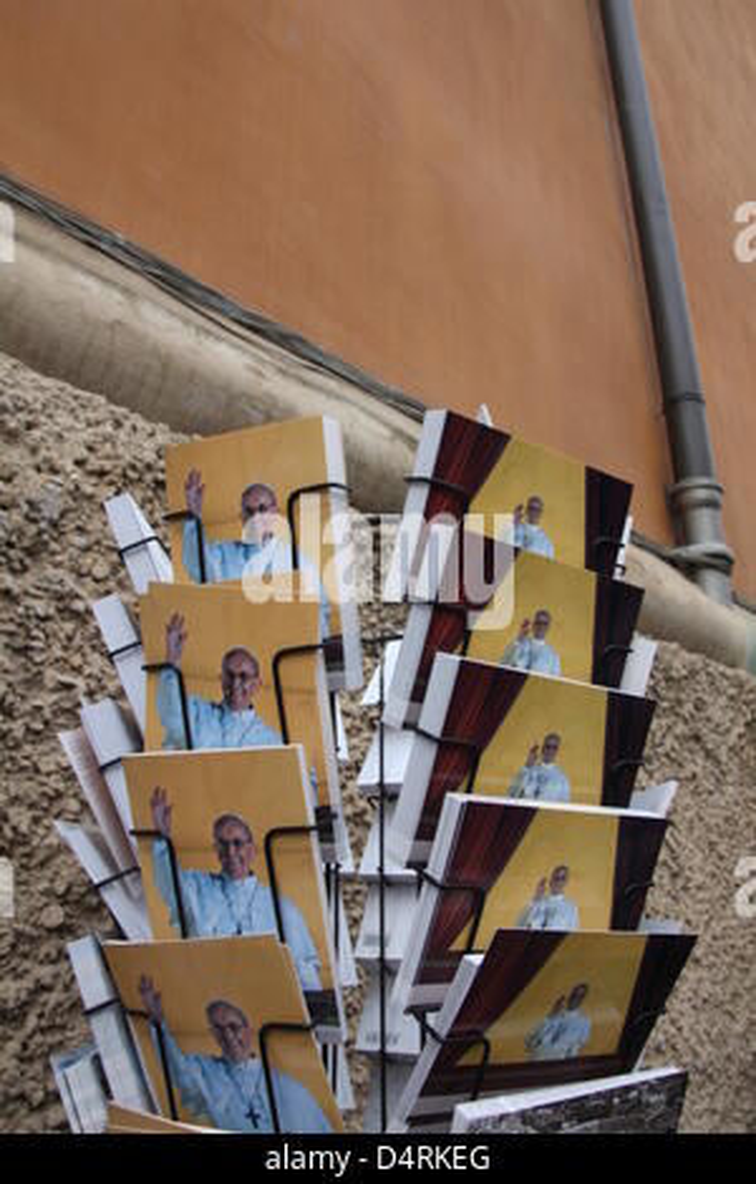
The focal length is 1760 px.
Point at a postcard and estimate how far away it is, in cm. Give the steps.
Pixel: (543, 1016)
Endpoints: (391, 1122), (694, 940)
Apparent span = √((694 − 391)² + (1122 − 940)²) = 353 px
True span ≈ 15.1 cm
Depth = focal length × true span / apparent span = 1760 × 15.1 / 353 = 75.3 cm
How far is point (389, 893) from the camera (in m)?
0.825
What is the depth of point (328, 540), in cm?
77.9
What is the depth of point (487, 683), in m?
0.762
